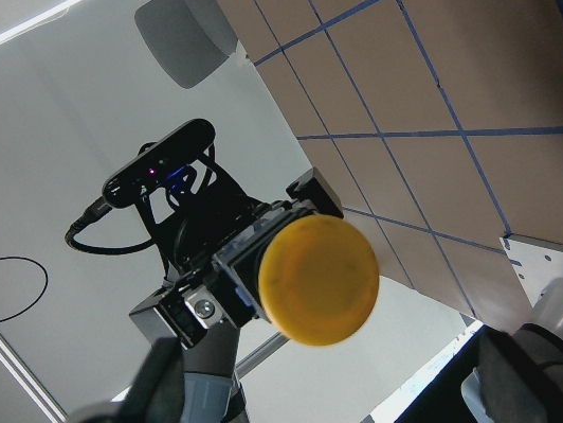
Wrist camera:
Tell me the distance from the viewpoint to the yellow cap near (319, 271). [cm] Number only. 15.7
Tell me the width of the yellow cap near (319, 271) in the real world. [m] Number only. 0.039
